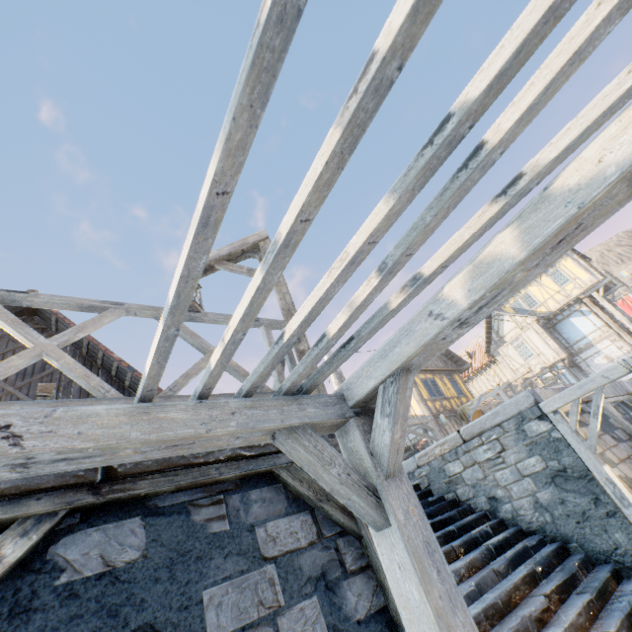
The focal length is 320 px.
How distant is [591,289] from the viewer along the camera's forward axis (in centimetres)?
2173

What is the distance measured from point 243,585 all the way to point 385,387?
4.96 ft

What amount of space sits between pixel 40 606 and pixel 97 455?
2.83 feet

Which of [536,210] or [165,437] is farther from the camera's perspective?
[165,437]

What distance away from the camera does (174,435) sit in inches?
61.7

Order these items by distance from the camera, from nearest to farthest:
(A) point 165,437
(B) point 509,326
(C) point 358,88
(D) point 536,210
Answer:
(C) point 358,88 < (D) point 536,210 < (A) point 165,437 < (B) point 509,326

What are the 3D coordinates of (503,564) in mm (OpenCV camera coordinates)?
(2727, 3620, 4605)

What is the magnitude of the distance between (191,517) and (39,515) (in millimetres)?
828

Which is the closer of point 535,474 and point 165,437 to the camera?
point 165,437

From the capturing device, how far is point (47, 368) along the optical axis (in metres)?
7.45

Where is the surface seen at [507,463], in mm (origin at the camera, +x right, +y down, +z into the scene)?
(3602, 2783, 5957)

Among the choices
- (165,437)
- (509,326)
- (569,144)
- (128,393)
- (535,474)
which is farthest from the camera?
(509,326)

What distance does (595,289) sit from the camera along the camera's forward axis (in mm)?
21562

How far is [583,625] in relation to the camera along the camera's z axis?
3.66 metres

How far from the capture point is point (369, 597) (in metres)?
2.22

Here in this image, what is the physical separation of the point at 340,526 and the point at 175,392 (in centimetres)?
171

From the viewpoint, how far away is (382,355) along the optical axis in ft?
6.81

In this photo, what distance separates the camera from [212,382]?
1.66m

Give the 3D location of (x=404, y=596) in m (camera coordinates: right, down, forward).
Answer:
(0.49, 1.57, 1.76)

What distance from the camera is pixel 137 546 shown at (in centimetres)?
189

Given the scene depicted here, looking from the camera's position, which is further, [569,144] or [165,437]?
[165,437]

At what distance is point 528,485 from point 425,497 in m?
2.13

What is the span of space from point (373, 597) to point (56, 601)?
1.91 metres
